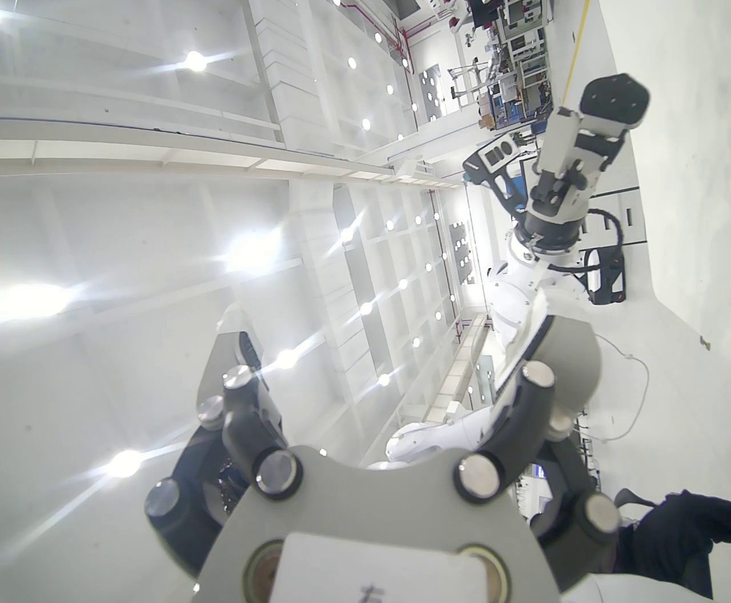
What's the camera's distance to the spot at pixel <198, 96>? 11.1 feet
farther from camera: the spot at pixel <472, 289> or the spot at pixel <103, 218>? The spot at pixel <472, 289>
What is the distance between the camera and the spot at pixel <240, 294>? 11.5 feet
